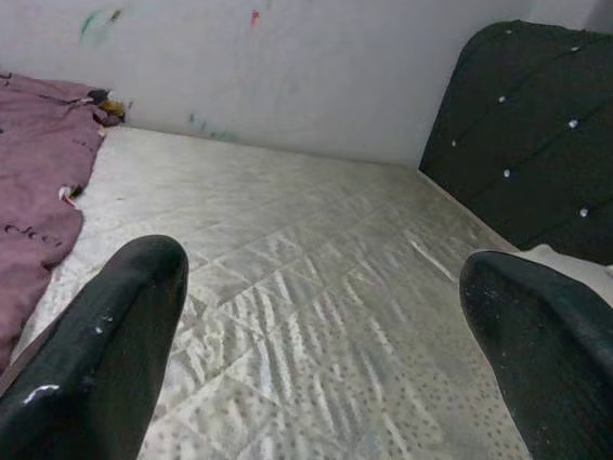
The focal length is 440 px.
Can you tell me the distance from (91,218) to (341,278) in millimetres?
491

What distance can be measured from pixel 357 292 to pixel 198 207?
398mm

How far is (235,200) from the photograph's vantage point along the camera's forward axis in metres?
1.043

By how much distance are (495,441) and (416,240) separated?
1.875 ft

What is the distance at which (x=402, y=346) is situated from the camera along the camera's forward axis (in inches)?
28.30

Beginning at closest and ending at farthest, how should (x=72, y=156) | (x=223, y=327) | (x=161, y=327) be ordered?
(x=161, y=327), (x=223, y=327), (x=72, y=156)

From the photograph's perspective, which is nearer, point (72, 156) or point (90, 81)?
point (72, 156)

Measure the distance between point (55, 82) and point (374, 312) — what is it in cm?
107.6

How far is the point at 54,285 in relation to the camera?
25.34 inches

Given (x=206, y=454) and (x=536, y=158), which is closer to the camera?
(x=206, y=454)

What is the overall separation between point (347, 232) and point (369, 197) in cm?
26.7

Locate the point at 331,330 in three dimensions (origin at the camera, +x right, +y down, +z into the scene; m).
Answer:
(0.041, 0.163, 0.709)

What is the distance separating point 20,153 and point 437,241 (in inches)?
38.84

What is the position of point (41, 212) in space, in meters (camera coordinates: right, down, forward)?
(-0.464, -0.030, 0.759)

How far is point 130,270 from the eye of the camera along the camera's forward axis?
79 mm

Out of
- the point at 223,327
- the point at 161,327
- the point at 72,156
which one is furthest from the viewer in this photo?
the point at 72,156

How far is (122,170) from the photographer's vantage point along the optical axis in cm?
103.4

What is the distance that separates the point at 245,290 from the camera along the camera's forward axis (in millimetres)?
746

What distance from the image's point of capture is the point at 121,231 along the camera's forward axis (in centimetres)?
80.9

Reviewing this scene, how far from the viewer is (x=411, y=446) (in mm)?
547

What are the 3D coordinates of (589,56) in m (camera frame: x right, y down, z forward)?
(0.683, -0.418, 1.073)

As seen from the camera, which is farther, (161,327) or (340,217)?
(340,217)

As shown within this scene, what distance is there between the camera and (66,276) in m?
0.666
